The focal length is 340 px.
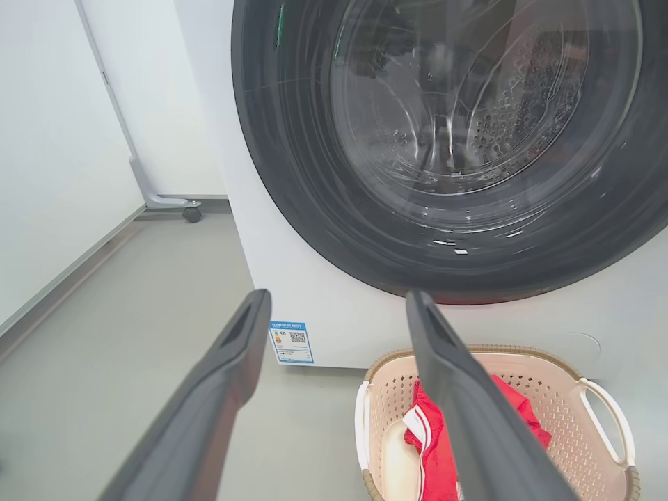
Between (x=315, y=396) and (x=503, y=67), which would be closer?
(x=503, y=67)

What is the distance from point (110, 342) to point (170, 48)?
2.402ft

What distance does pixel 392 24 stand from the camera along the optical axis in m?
0.329

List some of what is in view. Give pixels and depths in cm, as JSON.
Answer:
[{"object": "washer", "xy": [330, 328], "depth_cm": 54.7}, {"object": "blue label", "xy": [292, 342], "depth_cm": 58.6}, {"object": "door", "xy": [290, 175], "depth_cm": 37.9}]

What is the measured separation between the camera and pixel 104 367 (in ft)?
2.194

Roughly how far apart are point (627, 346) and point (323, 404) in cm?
47.0

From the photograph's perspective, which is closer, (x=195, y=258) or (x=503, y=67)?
(x=503, y=67)

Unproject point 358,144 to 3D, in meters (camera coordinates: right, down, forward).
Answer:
(0.029, -0.124, 0.399)

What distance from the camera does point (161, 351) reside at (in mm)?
694

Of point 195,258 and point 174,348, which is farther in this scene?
point 195,258

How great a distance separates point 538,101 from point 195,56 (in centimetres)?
36.2

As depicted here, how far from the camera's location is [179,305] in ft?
2.645

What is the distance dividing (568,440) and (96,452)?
26.78 inches

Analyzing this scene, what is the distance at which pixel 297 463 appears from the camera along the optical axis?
19.58 inches

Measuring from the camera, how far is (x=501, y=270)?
0.388 metres

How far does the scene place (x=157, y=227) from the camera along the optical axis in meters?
1.149

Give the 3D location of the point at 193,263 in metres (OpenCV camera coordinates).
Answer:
(-0.383, 0.038, 0.943)

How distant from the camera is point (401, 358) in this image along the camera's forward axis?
0.469 meters
